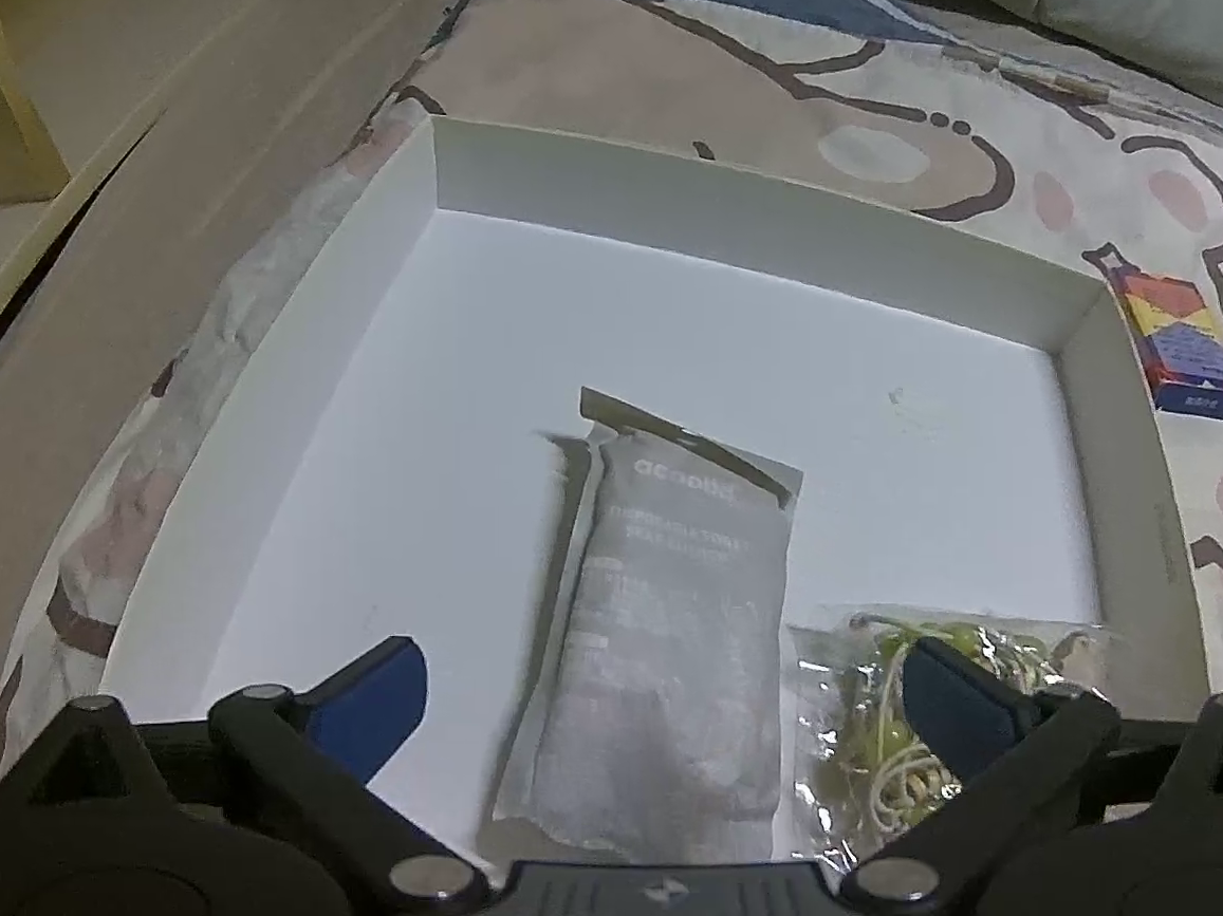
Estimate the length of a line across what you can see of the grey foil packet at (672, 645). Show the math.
True size ~ 7.0 cm
Edges: (544, 617), (779, 669)
Size in pixels = sqrt((779 - 544)**2 + (669 - 617)**2) = 241 px
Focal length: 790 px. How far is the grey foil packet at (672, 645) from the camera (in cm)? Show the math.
Distance from the camera = focal length * true size / size in pixels = 790 * 7.0 / 241 = 22.9 cm
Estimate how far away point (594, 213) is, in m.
0.33
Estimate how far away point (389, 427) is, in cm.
27.2
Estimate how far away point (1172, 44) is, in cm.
52.9
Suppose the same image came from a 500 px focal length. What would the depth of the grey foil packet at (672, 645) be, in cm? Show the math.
Distance from the camera = focal length * true size / size in pixels = 500 * 7.0 / 241 = 14.5 cm
